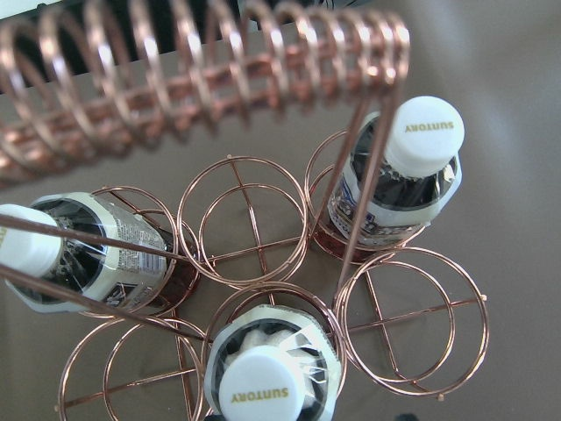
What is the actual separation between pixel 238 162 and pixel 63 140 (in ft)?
1.121

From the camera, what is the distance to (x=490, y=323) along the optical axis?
352 millimetres

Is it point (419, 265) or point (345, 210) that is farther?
point (419, 265)

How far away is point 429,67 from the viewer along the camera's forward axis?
42.4 centimetres

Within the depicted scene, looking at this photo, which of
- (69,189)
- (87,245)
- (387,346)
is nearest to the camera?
(87,245)

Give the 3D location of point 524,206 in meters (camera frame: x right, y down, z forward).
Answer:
(0.226, -0.006, 0.378)

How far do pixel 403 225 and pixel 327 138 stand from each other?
0.209 metres

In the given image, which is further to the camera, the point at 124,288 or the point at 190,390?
the point at 190,390

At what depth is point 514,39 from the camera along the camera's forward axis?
427 mm

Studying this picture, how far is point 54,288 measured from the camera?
0.180 meters

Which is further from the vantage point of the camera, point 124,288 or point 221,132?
point 221,132

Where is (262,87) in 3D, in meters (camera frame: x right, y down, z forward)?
(-0.004, -0.024, 0.078)

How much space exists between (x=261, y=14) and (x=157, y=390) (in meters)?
0.348

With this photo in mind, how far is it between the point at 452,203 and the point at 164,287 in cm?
26.8

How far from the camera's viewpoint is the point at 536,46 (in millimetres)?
424

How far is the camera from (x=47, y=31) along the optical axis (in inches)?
2.93

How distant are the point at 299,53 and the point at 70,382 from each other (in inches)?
15.23

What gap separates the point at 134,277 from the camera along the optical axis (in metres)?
0.225

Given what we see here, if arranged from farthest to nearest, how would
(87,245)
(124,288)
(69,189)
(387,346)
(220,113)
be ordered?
(69,189), (387,346), (124,288), (87,245), (220,113)

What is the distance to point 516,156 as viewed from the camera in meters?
0.392

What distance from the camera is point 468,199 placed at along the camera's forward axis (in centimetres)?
38.3

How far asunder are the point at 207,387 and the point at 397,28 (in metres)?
0.164

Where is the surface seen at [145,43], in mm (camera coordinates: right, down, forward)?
(-25, -31, 75)
